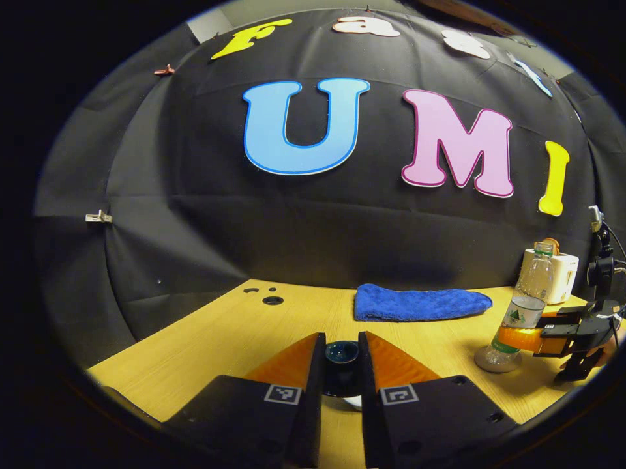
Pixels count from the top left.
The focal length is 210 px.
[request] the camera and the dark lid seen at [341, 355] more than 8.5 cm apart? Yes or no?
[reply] yes
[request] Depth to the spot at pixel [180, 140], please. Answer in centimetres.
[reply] 48.2 cm
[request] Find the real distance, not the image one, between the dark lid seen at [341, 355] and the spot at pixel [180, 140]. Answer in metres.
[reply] 0.711 m
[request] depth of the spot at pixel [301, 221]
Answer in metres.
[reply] 0.509 m
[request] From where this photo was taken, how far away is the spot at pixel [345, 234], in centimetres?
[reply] 49.7 cm
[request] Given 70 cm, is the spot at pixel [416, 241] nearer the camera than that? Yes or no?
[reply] yes
